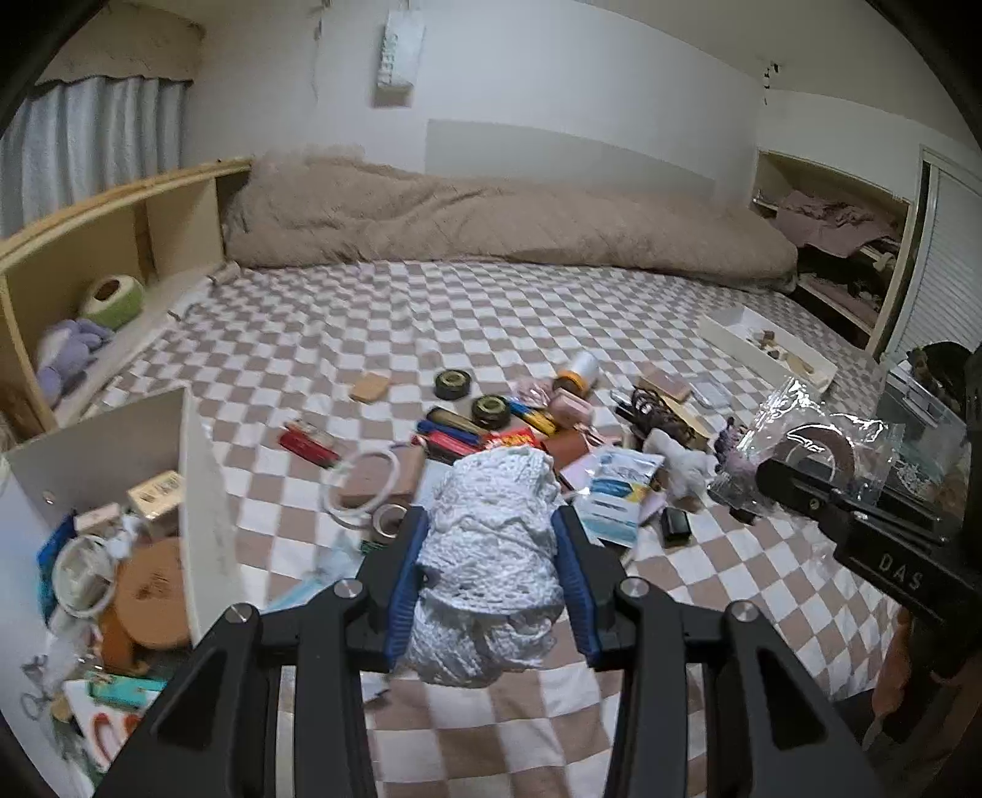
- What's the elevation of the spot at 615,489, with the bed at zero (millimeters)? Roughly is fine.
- It's 32 mm up.
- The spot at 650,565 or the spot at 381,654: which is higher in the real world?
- It's the spot at 381,654.
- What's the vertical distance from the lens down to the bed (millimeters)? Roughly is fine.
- The camera is at 274 mm.
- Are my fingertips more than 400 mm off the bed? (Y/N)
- N
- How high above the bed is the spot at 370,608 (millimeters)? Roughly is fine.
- It's 194 mm up.
